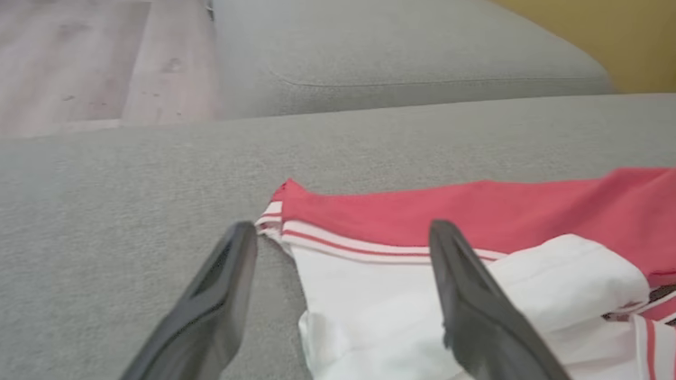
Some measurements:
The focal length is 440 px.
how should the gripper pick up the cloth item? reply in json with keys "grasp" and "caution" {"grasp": "pinch a raised fold of the fabric and lift slowly", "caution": "avoid pressing hard into the cushion or pinching the upholstery"}
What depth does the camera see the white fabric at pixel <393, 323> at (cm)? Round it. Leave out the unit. 17
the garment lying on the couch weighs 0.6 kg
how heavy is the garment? the garment weighs 0.6 kg.
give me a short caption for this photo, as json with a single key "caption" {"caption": "a gripper reaching toward a red and white garment on a grey couch"}
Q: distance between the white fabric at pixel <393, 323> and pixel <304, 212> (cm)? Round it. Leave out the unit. 7
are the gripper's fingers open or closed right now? open
